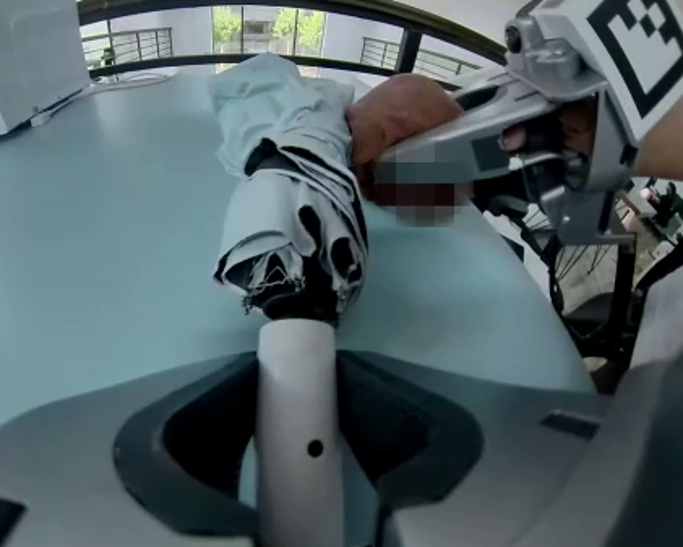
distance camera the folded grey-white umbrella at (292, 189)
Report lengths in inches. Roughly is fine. 4
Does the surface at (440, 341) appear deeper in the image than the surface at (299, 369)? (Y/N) Y.
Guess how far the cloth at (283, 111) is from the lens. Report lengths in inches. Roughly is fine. 5
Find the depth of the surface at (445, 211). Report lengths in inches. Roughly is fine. 6
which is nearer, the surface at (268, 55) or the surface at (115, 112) surface at (268, 55)
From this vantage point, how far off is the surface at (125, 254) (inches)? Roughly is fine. 5
